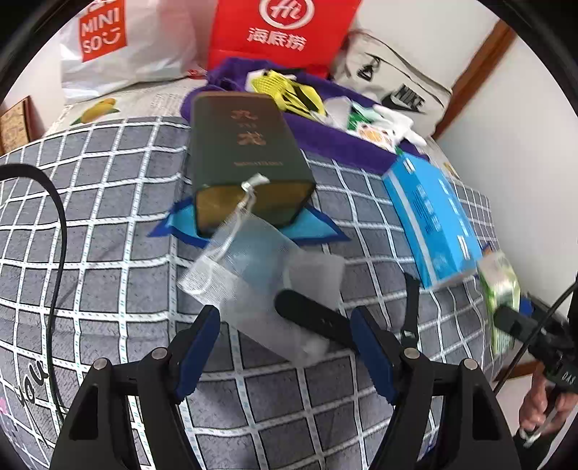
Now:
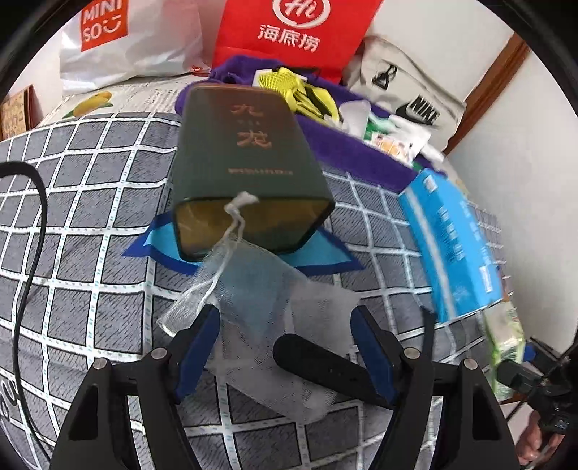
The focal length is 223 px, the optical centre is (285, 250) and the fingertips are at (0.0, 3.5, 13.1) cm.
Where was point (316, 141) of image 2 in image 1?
[305, 135]
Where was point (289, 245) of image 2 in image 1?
[283, 221]
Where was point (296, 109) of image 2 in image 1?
[285, 109]
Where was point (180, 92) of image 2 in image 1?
[184, 99]
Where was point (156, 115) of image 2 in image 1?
[163, 119]
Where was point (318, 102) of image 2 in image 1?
[306, 99]
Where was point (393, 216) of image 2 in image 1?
[376, 195]
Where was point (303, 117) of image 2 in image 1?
[291, 115]
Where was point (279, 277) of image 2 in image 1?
[278, 247]
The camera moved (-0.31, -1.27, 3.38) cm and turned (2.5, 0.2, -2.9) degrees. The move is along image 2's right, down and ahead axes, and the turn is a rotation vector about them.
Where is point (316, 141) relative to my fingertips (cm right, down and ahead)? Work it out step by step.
Match in image 1: (305, 135)
Lens distortion: too large to triangulate
Estimated depth ≈ 19.2 cm
Right of the camera ≈ 3.0 cm
Down from the camera ≈ -10.5 cm
From the fingertips = (right, down, depth) - fingertips = (3.0, -10.5, 19.2) - (0.0, 3.5, 13.1) = (3.0, -14.0, 6.1) cm
Between the fingers? no
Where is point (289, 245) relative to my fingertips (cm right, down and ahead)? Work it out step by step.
Match in image 1: (283, 221)
Lens distortion: too large to triangulate
Estimated depth ≈ 14.4 cm
Right of the camera = (x - centre x) · depth / focal length = (289 - 285) · 14.4 / 223 = 0.3 cm
Down from the camera = (y - centre y) · depth / focal length = (245 - 250) · 14.4 / 223 = -0.3 cm
From the fingertips = (right, down, depth) - fingertips = (0.3, -0.3, 14.4) - (0.0, 3.5, 13.1) = (0.3, -3.8, 1.3) cm
Between the fingers? no
